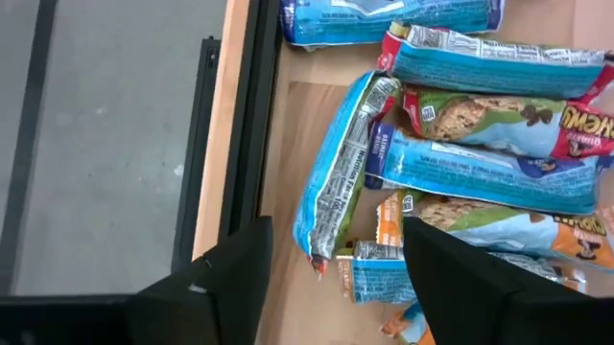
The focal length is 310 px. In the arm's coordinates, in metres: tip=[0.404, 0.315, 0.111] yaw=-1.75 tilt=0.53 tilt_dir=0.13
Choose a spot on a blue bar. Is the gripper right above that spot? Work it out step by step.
Blue bar: pixel (339, 182)
Where the gripper would land: (349, 226)
Gap right in the image ≈ -0.005 m
Gap up in the image ≈ 0.024 m
Image right, in the arm's axes = (cos(yaw), sin(yaw)) = (cos(-1.75), sin(-1.75)) = (-0.178, -0.984)
Image up, in the arm's axes = (-sin(yaw), cos(yaw)) = (0.984, -0.178)
Move = gap right × image right + gap up × image up = -0.005 × (-0.178, -0.984) + 0.024 × (0.984, -0.178) = (0.025, 0.001) m
Target = tip + move = (0.404, 0.315) + (0.025, 0.001) = (0.429, 0.316) m
Distance to move = √(0.025² + 0.001²) = 0.025 m
Lined up (within 0.02 m)? 0.025 ≥ 0.02, so no
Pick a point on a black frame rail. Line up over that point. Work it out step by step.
Black frame rail: pixel (245, 124)
Where the gripper would land: (349, 226)
Gap right in the image ≈ -0.063 m
Gap up in the image ≈ 0.063 m
Image right, in the arm's axes = (cos(yaw), sin(yaw)) = (cos(-1.75), sin(-1.75)) = (-0.178, -0.984)
Image up, in the arm's axes = (-sin(yaw), cos(yaw)) = (0.984, -0.178)
Move = gap right × image right + gap up × image up = -0.063 × (-0.178, -0.984) + 0.063 × (0.984, -0.178) = (0.073, 0.051) m
Target = tip + move = (0.404, 0.315) + (0.073, 0.051) = (0.477, 0.366) m
Distance to move = √(0.073² + 0.051²) = 0.089 m
Lined up to begin with (within 0.02 m)? 0.089 ≥ 0.02, so no
